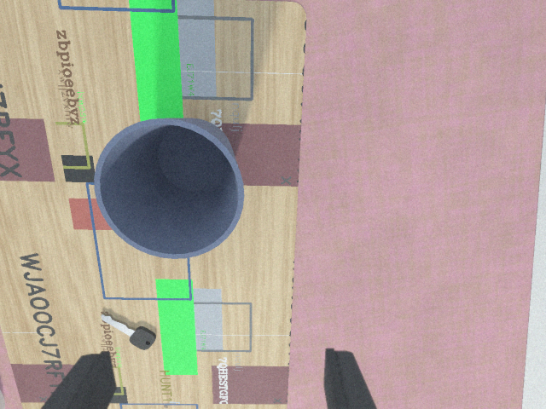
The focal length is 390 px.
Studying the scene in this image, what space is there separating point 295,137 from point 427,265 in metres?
0.148

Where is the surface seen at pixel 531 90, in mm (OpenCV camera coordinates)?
(174, -77, 265)

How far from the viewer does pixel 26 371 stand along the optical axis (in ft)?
1.133

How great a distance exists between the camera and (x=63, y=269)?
1.015 ft

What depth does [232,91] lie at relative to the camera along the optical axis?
26.2cm

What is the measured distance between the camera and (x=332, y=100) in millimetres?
266

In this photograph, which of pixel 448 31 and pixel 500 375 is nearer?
pixel 448 31

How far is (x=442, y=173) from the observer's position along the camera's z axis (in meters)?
0.285

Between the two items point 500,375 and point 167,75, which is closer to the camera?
point 167,75

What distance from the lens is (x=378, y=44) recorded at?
25.4cm

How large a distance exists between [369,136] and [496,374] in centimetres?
25.3

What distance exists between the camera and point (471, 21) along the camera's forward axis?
0.818ft

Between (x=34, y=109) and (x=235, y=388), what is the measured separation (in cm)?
27.6

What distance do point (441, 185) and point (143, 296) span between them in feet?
0.808

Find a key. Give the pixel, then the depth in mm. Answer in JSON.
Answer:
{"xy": [135, 334], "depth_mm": 328}

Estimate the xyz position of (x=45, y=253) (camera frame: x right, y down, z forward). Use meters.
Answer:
(-0.175, 0.038, 0.304)

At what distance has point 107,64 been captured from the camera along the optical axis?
0.255 m

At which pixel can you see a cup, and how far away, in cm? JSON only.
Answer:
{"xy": [170, 187], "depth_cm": 27.6}
